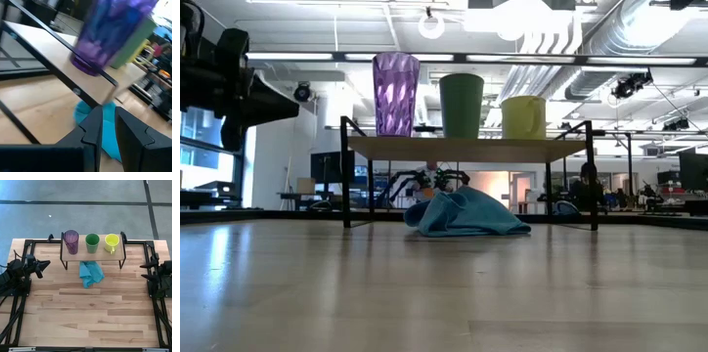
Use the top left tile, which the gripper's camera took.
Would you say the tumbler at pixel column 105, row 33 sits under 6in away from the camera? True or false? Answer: False
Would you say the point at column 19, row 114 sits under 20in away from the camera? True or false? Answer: True
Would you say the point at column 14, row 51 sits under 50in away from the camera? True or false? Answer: False
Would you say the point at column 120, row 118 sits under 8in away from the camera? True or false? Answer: True
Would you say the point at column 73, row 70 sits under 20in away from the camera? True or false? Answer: True
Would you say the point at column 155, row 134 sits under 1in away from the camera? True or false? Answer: False
